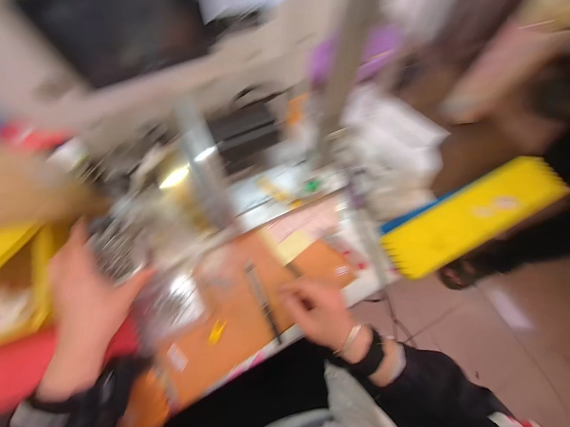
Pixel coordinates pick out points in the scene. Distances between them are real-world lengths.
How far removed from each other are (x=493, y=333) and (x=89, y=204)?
4.673 feet

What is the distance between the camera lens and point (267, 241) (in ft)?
1.382

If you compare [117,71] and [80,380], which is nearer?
[117,71]

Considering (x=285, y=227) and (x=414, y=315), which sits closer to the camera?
(x=285, y=227)

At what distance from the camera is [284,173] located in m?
0.454

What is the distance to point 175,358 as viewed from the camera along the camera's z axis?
1.194 feet

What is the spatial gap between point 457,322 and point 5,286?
1353 mm

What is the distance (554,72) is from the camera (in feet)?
3.431

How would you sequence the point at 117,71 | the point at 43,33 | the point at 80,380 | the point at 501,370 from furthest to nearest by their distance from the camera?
the point at 501,370, the point at 80,380, the point at 117,71, the point at 43,33

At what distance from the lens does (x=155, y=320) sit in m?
0.373

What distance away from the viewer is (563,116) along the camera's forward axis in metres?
1.067

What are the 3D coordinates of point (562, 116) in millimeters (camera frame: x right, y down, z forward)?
(1217, -424, 1075)

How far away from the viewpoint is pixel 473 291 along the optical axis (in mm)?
1056

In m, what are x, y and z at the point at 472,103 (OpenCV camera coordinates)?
(0.382, -0.224, 0.499)

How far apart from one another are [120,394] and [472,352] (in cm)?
121.9

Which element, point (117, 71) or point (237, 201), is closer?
point (117, 71)

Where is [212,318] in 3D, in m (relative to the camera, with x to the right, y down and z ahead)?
(-0.112, 0.162, 0.375)

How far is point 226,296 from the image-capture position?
384mm

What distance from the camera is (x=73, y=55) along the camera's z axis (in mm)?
211

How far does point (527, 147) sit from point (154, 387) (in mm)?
1804

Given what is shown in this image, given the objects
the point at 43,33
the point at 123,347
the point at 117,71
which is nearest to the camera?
the point at 43,33

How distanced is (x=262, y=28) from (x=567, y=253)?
1.623 m

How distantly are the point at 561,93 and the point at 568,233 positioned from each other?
2.027ft
